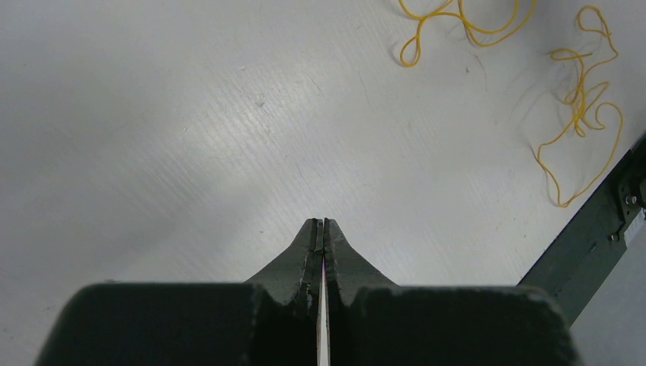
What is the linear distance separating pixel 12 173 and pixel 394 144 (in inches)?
9.01

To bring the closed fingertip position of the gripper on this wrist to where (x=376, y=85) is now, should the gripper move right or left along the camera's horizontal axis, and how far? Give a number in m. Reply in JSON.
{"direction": "right", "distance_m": 0.037}

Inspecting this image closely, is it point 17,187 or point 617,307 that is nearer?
point 17,187

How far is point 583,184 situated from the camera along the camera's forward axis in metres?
0.384

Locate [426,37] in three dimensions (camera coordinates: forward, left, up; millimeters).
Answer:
(255, -76, 115)

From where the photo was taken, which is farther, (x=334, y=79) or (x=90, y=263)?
(x=334, y=79)

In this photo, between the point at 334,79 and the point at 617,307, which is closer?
the point at 334,79

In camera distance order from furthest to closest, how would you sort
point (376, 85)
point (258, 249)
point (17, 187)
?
point (376, 85) > point (258, 249) > point (17, 187)

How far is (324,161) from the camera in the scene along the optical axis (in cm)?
23.2

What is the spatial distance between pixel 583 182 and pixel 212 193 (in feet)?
1.355

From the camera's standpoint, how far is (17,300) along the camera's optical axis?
167mm

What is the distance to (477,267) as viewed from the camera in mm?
321

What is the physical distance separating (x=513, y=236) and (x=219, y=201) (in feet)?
0.965

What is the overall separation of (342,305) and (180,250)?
0.185m

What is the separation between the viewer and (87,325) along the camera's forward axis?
0.030 meters

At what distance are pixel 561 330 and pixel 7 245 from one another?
0.225 m

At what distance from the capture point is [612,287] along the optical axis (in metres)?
0.456

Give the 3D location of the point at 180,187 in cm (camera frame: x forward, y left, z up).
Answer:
(19.3, 8.7, -0.1)

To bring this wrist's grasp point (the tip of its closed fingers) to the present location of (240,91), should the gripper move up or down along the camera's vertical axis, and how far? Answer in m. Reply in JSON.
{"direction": "up", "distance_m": 0.076}

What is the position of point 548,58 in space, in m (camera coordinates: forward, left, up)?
(0.323, -0.218, 0.127)

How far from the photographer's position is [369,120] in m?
0.243

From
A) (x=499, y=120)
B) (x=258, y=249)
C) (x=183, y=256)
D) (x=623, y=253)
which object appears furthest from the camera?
(x=623, y=253)

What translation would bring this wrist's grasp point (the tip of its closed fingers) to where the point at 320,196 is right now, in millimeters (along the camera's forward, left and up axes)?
(85, 4, 11)

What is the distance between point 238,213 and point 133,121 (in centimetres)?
7.9

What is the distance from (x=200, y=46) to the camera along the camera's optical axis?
0.187m

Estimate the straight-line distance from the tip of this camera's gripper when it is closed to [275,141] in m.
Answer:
0.087

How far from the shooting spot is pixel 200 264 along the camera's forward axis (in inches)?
8.08
